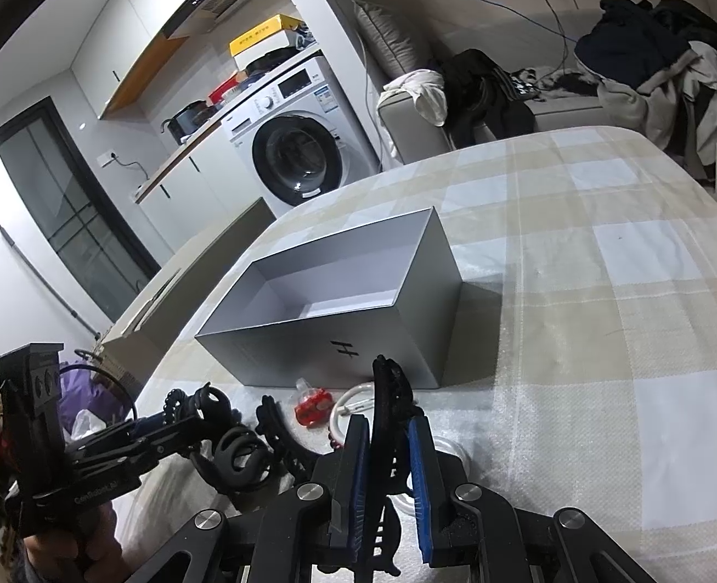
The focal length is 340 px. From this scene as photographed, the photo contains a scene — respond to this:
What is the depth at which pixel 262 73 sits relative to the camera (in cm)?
133.9

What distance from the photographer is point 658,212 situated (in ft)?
0.635

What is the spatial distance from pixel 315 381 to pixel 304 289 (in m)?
0.110

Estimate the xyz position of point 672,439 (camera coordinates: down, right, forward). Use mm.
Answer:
(59, 136, 88)

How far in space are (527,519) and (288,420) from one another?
7.33 inches

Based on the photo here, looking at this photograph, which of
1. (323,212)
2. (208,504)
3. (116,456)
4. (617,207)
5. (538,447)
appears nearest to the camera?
(538,447)

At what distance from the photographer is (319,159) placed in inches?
57.34

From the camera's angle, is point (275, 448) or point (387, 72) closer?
point (275, 448)

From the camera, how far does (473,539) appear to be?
0.053 m

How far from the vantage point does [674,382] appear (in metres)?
0.105

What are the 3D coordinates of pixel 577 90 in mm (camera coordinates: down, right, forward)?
(-739, 720, 840)

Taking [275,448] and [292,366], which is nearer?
[275,448]

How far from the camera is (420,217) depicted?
22.2 cm

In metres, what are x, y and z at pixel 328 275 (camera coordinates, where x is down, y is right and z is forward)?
(-0.013, -0.026, 0.288)

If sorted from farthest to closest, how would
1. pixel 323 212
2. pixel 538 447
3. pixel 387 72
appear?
pixel 387 72 → pixel 323 212 → pixel 538 447

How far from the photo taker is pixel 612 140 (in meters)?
0.324

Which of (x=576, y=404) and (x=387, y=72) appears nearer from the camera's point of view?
(x=576, y=404)

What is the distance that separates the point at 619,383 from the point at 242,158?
5.521ft

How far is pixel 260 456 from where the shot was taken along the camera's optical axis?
17.4 cm

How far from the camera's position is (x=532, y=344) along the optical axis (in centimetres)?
17.0

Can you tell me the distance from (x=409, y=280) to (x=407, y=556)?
0.131 meters

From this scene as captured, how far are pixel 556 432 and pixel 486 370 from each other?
0.055m

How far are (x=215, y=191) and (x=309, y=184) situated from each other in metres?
0.686
